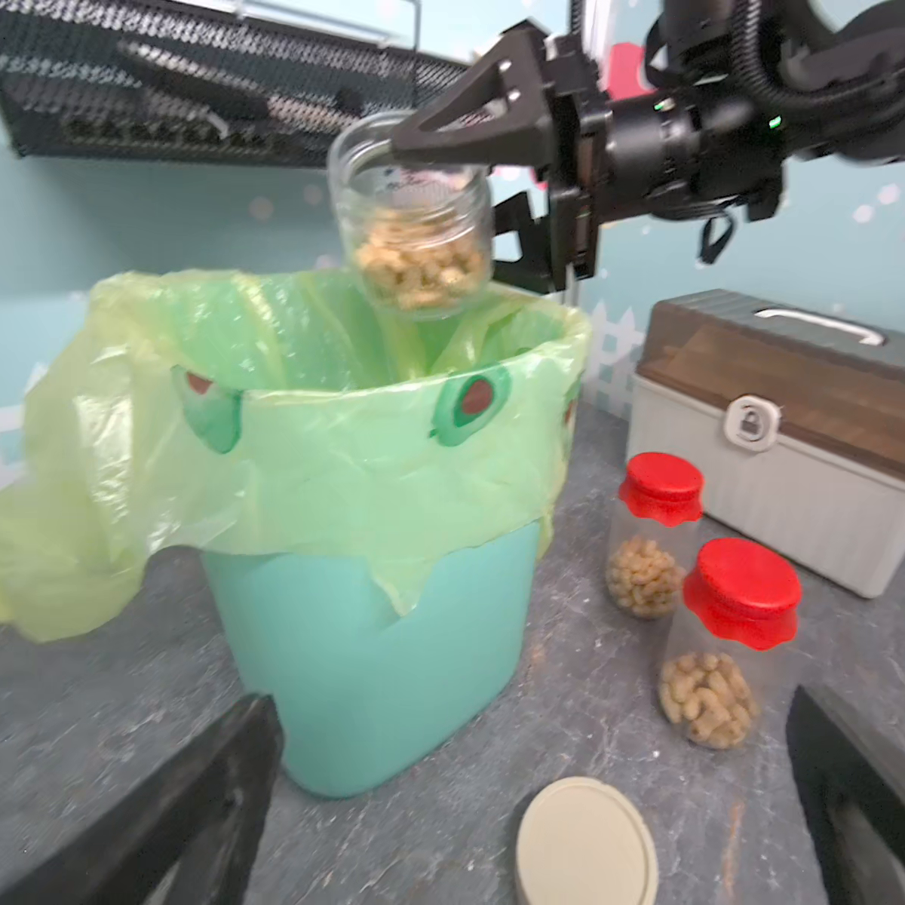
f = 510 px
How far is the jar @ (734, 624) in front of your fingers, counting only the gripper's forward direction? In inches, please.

Roughly 6.6 in

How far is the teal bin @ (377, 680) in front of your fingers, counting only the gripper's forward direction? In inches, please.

Roughly 4.8 in

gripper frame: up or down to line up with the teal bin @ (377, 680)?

Down

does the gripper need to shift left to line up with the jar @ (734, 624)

No

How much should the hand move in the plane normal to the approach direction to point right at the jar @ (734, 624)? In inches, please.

Right 5.0 in; down 5.8 in

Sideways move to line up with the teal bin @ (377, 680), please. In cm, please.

Left 7.9 cm

